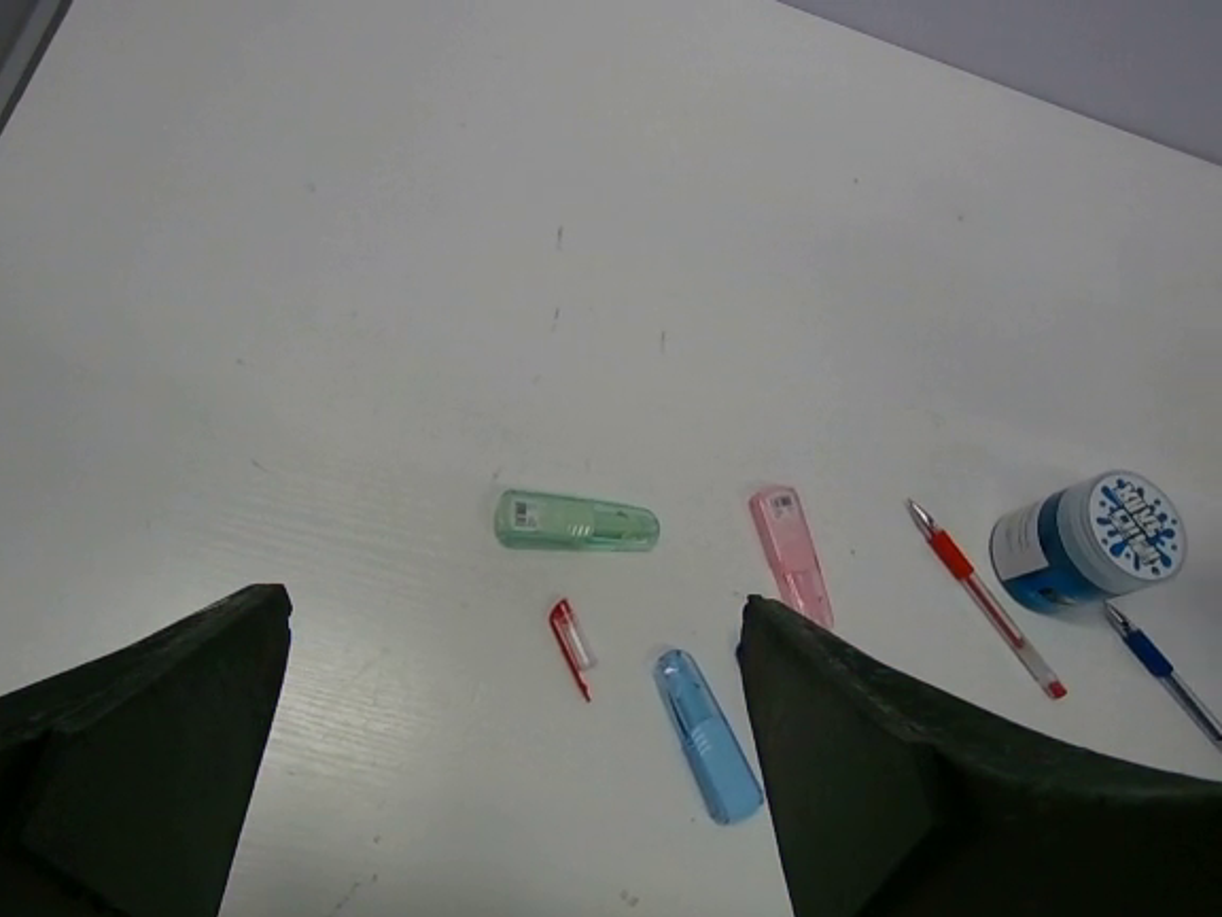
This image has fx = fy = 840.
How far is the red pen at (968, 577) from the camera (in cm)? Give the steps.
True span ≈ 13.8 cm
Edges: (908, 500), (1062, 698)
Span in pixels = √((1062 − 908)² + (698 − 500)²) = 251 px
Distance from the camera = focal length × true span ÷ span in pixels = 840 × 13.8 ÷ 251 = 46.2 cm
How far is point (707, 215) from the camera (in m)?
0.52
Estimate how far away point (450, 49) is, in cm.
51.2
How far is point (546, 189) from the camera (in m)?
0.49
